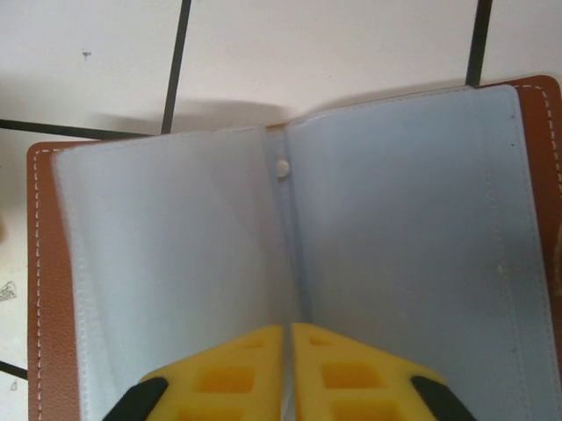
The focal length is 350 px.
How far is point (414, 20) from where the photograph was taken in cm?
10.6

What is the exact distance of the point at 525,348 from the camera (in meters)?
0.089

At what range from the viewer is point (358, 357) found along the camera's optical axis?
2.78 inches

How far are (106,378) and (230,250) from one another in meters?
0.049

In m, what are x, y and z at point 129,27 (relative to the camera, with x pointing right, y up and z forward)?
(-0.058, 0.072, 0.133)

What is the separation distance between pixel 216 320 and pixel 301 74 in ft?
0.268

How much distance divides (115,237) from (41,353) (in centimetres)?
4.7

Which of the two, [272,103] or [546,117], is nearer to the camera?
[546,117]

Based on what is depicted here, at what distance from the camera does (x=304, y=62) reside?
11.4 cm

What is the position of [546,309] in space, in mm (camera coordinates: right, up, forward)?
(69, -25, 89)

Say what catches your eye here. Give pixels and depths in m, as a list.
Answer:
- card holder [413, 201]: 0.094 m

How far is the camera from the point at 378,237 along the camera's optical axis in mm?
95

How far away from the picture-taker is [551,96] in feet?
0.306

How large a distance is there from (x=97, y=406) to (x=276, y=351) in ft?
0.198

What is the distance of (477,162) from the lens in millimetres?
92

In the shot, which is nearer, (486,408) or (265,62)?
(486,408)

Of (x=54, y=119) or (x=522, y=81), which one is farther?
(x=54, y=119)

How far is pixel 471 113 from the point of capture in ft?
0.307
